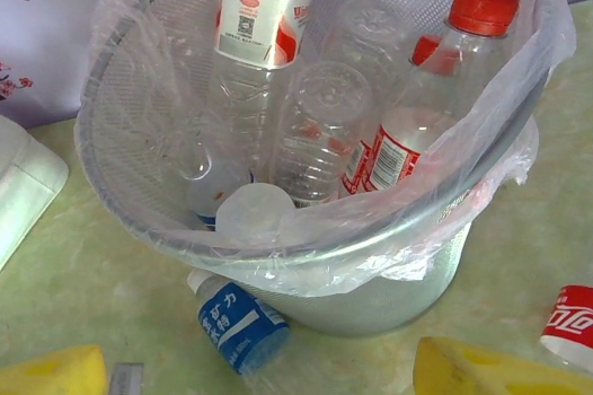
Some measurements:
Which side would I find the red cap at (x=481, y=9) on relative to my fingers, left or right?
Right!
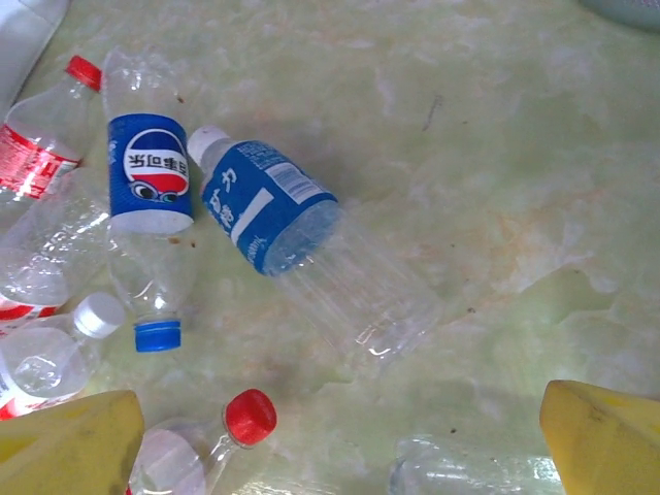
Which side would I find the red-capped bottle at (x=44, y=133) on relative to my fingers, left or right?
Left!
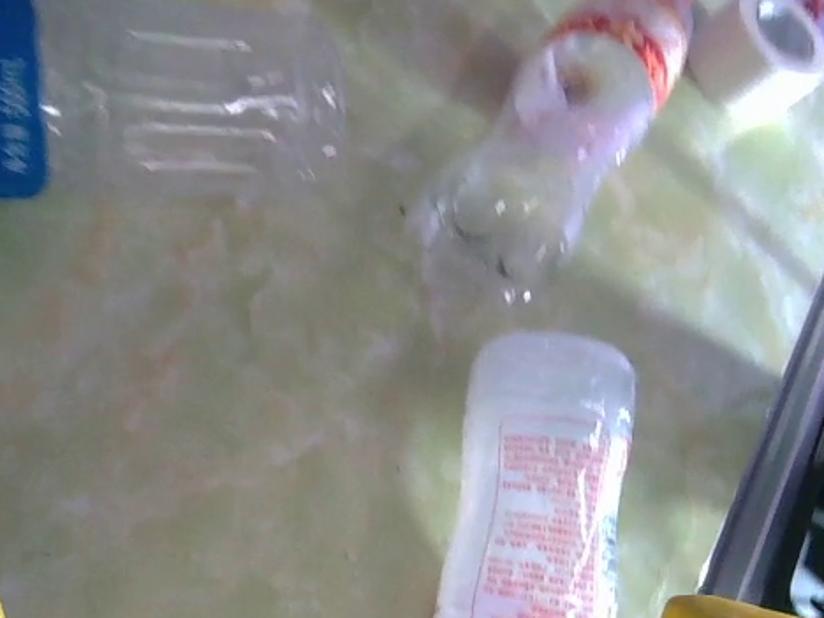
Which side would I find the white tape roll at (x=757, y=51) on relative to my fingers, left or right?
Right!
